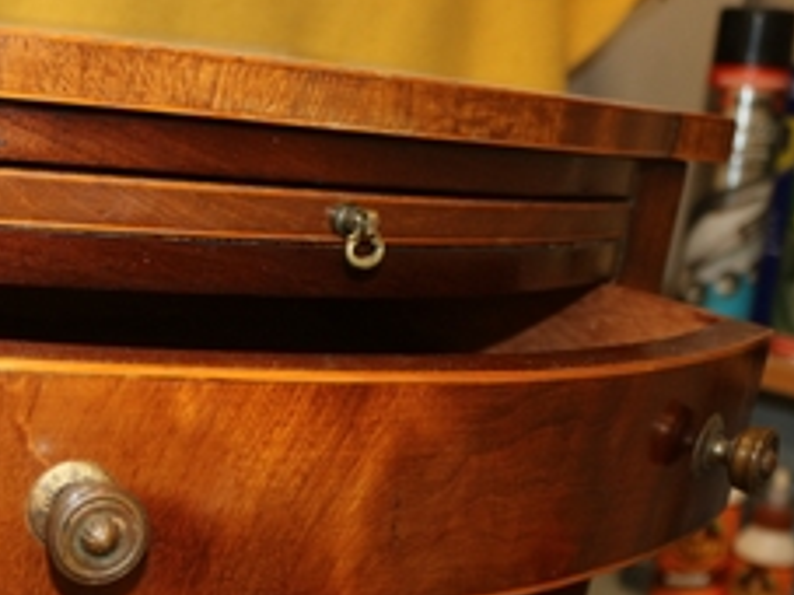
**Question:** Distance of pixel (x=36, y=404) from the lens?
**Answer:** roughly 89 cm

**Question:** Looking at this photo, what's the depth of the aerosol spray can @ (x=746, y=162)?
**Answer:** roughly 163 cm

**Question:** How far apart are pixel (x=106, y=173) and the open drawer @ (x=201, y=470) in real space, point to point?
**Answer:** roughly 14 cm

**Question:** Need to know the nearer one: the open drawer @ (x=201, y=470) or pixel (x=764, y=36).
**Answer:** the open drawer @ (x=201, y=470)

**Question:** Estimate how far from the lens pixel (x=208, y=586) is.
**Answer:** roughly 92 cm

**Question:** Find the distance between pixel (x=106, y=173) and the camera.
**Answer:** roughly 98 cm

